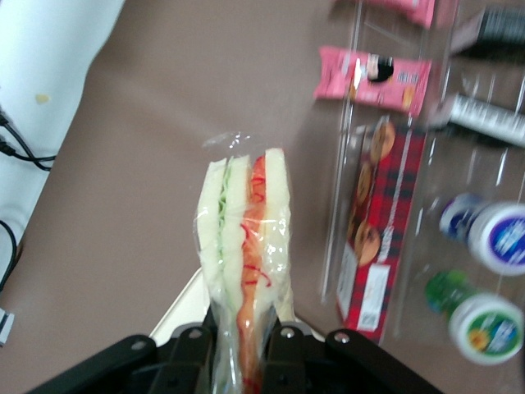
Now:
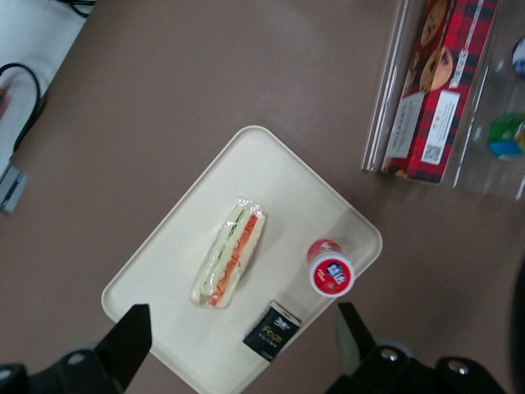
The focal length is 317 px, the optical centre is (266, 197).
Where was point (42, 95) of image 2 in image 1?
[18, 242]
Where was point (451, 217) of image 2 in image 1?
[413, 334]
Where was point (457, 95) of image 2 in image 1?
[387, 268]
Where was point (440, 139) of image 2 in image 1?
[374, 307]
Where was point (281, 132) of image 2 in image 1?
hidden
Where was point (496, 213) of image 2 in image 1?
hidden
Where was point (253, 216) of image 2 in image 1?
hidden
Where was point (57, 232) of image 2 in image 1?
[46, 361]
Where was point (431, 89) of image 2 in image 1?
[361, 263]
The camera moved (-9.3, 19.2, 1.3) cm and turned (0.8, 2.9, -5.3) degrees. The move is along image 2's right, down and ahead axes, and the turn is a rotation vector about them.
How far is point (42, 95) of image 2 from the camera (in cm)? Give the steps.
Match in image 1: (18, 242)
Lens distortion: small
Without the rotation = (18, 242) rotated by (-0.8, -2.9, 5.3) degrees = (-13, 224)
Disparity in y = 224 - 95 = 129 px
Pixels from centre = 224 - 197 = 27 px
Depth = (focal length · move down - pixels from centre · move ahead) / disparity = (317 · 19.2 - 27 · 1.3) / 129 = (6086.4 - 35.1) / 129 = 6051.3 / 129 = 46.9 cm
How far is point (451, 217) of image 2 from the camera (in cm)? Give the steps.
Match in image 1: (413, 334)
Lens distortion: small
Without the rotation = (413, 334) rotated by (-0.8, -2.9, 5.3) degrees = (382, 348)
Disparity in y = 348 - 217 = 131 px
Pixels from centre = 348 - 197 = 151 px
Depth = (focal length · move down - pixels from centre · move ahead) / disparity = (317 · 19.2 - 151 · 1.3) / 131 = (6086.4 - 196.3) / 131 = 5890.1 / 131 = 45.0 cm
